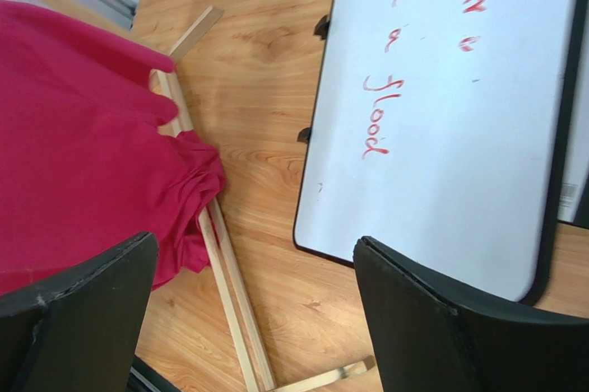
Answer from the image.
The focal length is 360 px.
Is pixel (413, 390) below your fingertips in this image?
Yes.
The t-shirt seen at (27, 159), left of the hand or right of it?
Should be left.
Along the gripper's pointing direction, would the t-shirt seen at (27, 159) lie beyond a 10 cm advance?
Yes.
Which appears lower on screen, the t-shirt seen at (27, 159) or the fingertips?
The fingertips are lower in the image.
